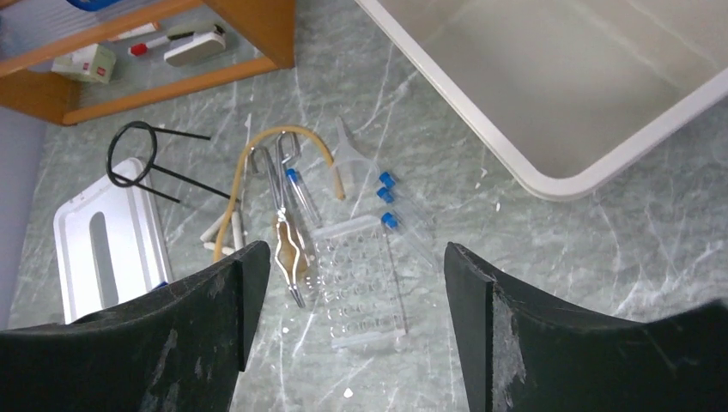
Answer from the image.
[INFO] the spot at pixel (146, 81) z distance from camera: 64.3 cm
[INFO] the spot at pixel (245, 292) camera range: 12.8 cm
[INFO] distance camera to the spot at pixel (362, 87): 48.3 cm
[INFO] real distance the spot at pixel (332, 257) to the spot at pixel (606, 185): 30.4 cm
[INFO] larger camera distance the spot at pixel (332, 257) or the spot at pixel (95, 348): the spot at pixel (332, 257)
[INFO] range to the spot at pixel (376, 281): 42.7 cm
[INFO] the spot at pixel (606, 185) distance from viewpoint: 36.2 cm
